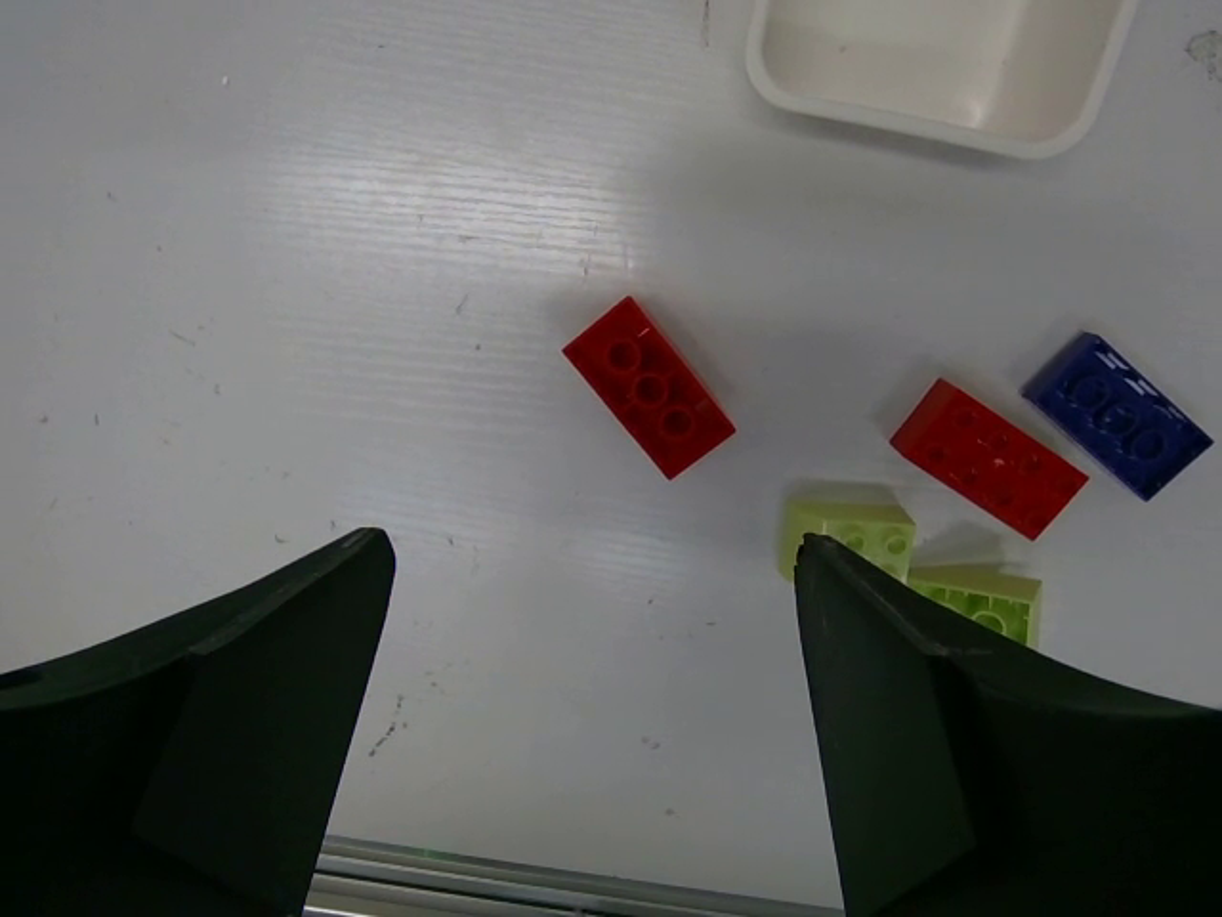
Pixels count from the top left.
Which of the red lego at (621, 354) or the dark blue brick at (1093, 392) does not have the other one to its left, from the camera's view? the red lego
Which side of the dark blue brick at (1093, 392) needs a block so the red lego at (621, 354) can't slide sideways into it, left or right, from the camera's view? left
